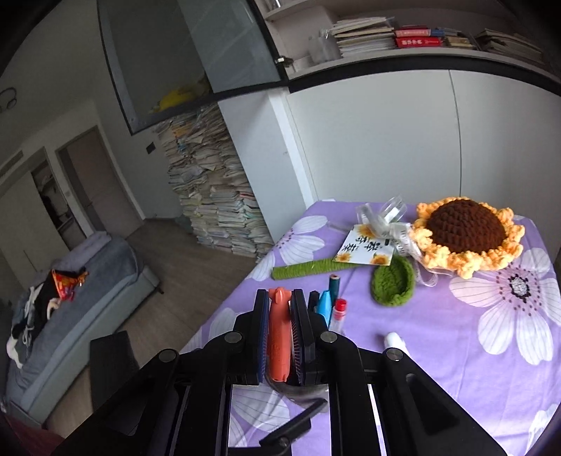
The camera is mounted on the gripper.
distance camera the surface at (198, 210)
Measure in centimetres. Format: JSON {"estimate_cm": 145.9}
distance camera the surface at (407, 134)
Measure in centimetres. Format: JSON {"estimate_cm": 47.7}
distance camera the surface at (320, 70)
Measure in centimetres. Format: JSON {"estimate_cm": 50.5}
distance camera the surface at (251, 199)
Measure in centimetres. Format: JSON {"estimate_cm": 107.8}
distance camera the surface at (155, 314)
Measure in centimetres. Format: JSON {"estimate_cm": 118.7}
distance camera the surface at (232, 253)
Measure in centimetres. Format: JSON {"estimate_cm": 150.2}
